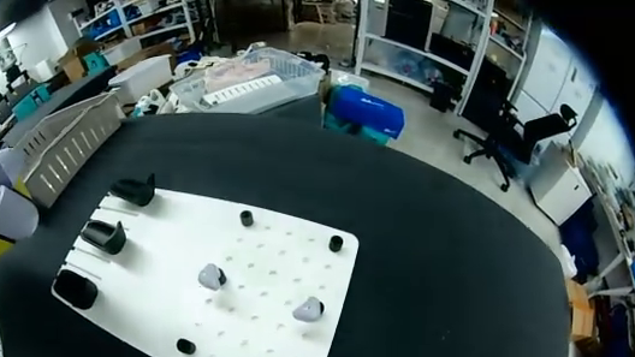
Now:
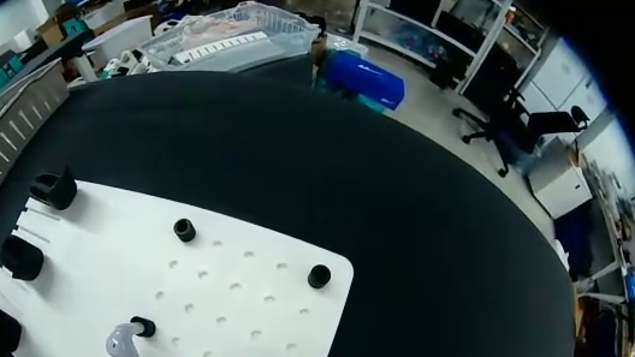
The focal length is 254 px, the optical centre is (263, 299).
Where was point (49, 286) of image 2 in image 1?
[130, 258]
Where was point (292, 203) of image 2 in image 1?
[315, 204]
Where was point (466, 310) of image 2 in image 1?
[448, 272]
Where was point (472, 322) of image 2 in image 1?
[454, 281]
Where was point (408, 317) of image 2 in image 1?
[401, 274]
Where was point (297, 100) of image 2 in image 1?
[313, 136]
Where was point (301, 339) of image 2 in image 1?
[327, 283]
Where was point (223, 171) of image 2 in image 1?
[266, 185]
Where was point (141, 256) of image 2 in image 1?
[213, 235]
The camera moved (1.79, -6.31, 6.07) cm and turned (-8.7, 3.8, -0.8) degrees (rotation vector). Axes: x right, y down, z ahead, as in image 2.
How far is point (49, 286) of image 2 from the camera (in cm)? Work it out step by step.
Same point in image 1: (130, 258)
Lens distortion: too large to triangulate
Depth by eye ≈ 14.0 cm
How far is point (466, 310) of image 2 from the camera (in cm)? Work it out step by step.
Same point in image 1: (448, 272)
Lens distortion: too large to triangulate
Depth by eye ≈ 14.3 cm
